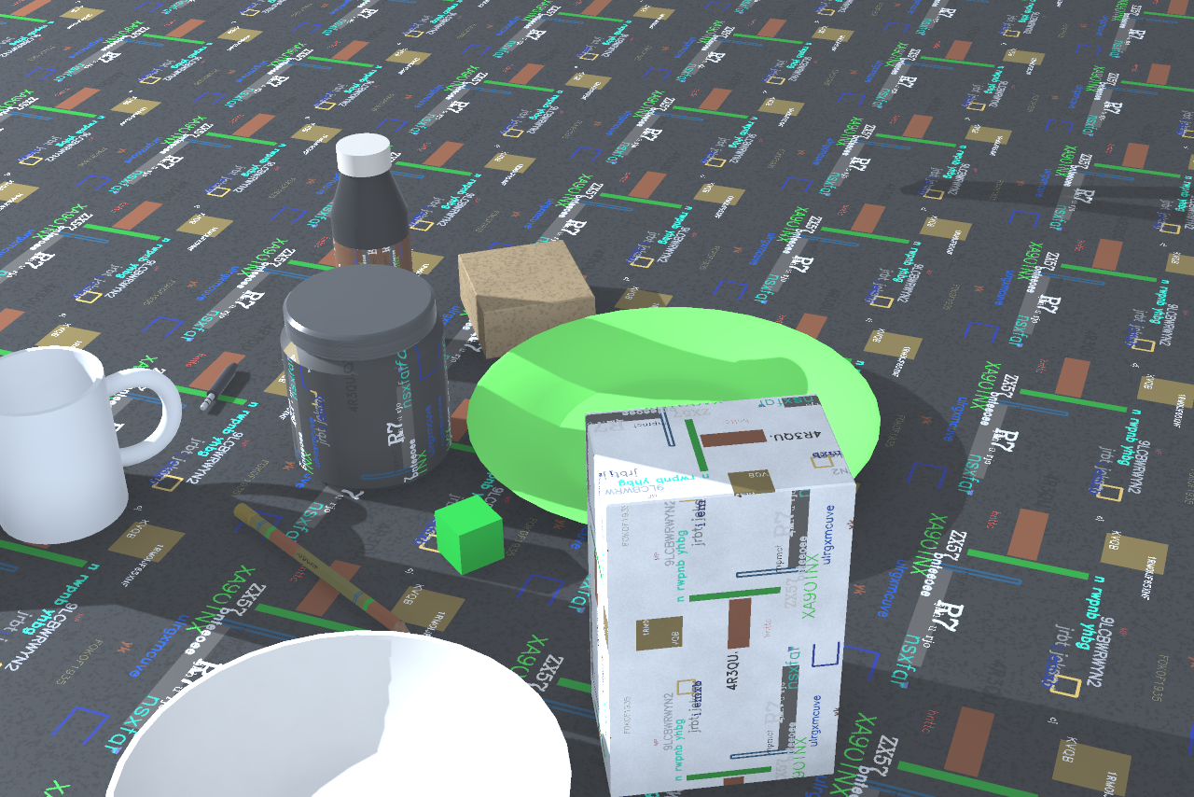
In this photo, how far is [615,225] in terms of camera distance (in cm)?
118.9

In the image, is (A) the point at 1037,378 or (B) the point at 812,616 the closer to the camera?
(B) the point at 812,616

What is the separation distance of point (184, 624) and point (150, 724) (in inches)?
4.55

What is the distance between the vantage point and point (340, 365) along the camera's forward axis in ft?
2.926

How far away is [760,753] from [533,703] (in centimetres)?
9.8

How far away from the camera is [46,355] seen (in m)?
0.915

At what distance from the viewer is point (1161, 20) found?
1486 mm

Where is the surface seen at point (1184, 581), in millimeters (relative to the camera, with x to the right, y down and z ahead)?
(287, 90, 863)

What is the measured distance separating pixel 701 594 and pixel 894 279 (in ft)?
1.567

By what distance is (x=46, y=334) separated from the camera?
1080 mm

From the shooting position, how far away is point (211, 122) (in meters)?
1.342

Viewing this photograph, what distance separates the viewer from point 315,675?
77.9 centimetres

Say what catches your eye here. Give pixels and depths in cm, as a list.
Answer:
- pencil (320,568): 87.0 cm
- box (521,293): 104.7 cm

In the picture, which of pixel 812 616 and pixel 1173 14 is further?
pixel 1173 14

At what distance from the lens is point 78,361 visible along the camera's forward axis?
91.3 centimetres

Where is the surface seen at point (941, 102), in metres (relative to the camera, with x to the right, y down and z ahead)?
(0.264, -0.227, 1.352)

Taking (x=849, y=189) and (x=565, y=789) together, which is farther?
(x=849, y=189)

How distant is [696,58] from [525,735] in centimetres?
81.6
